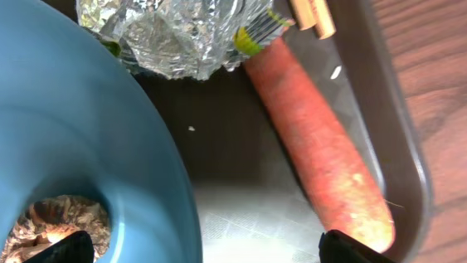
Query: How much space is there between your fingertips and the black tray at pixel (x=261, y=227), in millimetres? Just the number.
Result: 56
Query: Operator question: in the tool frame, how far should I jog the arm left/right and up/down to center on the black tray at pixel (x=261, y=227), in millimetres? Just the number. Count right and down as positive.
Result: [+29, +27]
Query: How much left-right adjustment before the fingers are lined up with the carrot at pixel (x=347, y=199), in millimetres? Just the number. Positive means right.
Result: +60
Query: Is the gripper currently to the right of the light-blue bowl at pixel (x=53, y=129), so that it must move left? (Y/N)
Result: Y.
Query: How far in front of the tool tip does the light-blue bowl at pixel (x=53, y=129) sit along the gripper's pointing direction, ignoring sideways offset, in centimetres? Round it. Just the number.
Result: 5
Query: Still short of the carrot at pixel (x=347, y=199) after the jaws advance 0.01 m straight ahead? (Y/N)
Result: Y.
